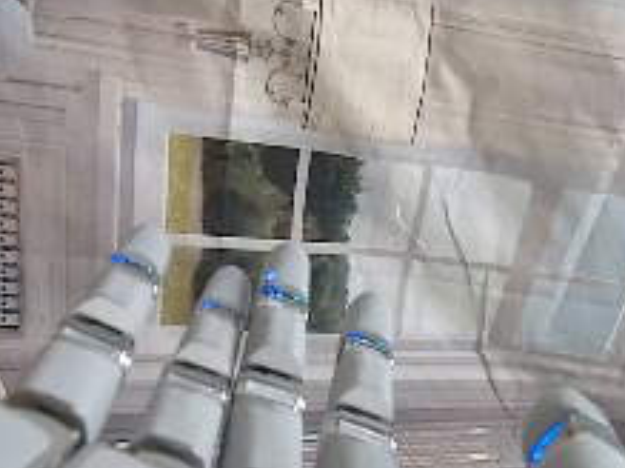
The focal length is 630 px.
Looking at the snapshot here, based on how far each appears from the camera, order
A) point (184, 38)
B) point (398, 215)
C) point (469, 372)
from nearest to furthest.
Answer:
point (184, 38) < point (398, 215) < point (469, 372)

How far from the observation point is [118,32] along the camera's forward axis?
0.554 meters

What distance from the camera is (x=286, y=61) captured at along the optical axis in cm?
58.3

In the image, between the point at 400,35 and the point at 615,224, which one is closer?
the point at 400,35

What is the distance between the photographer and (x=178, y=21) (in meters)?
0.562

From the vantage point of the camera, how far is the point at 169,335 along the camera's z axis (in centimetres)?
59.6

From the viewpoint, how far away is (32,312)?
0.559 metres

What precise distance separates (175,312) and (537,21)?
0.409 meters

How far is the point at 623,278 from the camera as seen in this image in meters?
0.684

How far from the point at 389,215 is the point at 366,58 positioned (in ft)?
0.450

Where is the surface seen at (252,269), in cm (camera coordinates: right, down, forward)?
(-5.8, 3.5, 61.5)

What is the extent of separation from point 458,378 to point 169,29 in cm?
44.3

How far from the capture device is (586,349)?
0.710 meters

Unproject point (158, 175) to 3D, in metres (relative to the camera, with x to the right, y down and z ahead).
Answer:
(-0.137, -0.045, 0.576)

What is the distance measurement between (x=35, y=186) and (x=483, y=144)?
16.19 inches

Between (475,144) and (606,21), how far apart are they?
5.74 inches

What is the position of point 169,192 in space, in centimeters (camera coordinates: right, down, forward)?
(-12.8, -3.1, 58.1)

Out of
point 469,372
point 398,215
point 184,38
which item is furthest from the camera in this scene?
point 469,372

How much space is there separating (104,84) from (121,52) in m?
0.028

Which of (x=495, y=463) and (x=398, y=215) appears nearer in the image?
(x=398, y=215)

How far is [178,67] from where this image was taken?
1.865 feet

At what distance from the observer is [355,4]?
585mm

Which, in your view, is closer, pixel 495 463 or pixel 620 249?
pixel 620 249
